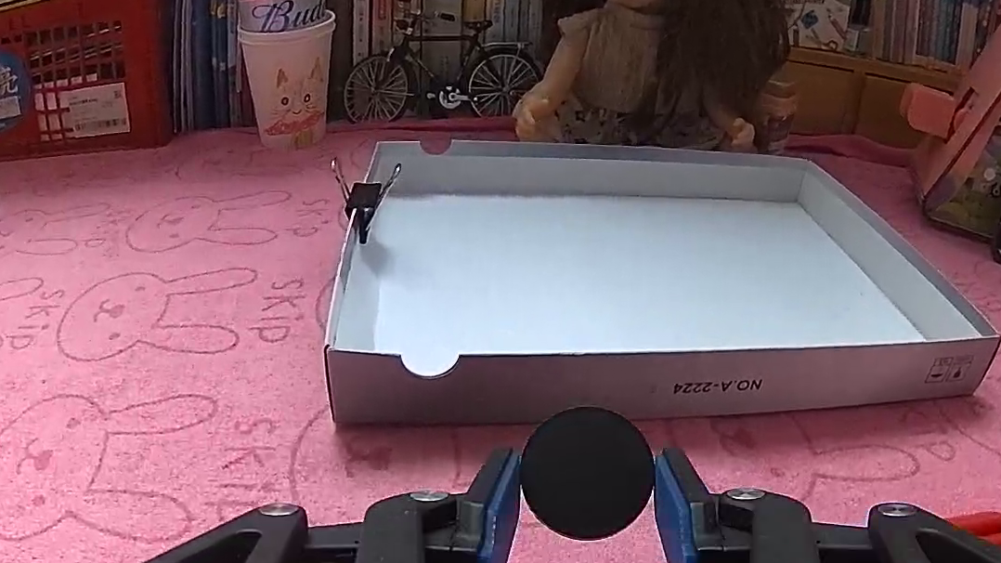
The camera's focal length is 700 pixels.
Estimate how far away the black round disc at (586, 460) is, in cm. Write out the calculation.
True size ≈ 3.1 cm
Edge pixels: (586, 407), (586, 540)
Size in the image = 540 - 407 = 133 px
Distance = focal length · true size / size in the image = 700 · 3.1 / 133 = 16.3 cm
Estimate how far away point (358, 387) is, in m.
0.238
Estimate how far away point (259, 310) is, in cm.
30.7
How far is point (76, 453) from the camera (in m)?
0.209
